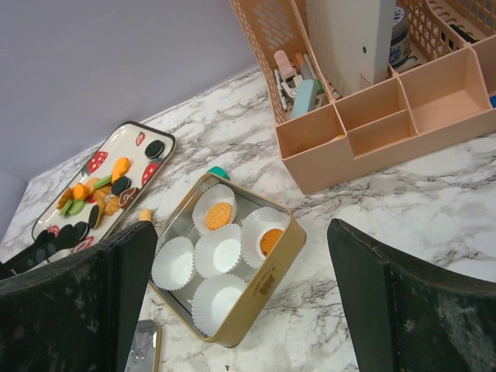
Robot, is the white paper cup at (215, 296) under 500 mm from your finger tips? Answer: yes
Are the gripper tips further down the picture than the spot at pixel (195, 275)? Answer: No.
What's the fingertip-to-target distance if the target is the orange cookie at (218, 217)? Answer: 320 mm.
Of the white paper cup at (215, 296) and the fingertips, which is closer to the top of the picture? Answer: The fingertips.
